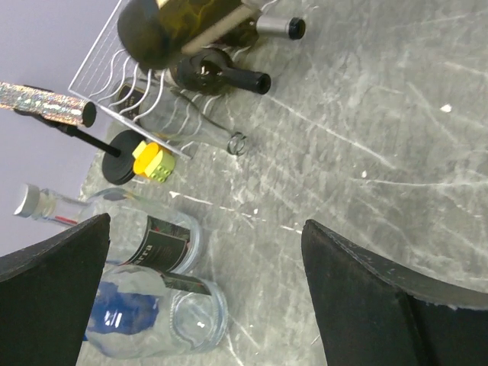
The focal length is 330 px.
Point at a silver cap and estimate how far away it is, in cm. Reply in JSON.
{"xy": [30, 192], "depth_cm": 31.4}
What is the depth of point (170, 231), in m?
0.417
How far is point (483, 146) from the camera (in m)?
0.316
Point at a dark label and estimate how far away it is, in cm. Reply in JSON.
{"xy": [159, 255], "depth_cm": 40.9}
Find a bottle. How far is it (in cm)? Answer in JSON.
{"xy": [155, 232], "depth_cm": 39.8}
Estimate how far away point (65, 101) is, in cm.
46.4
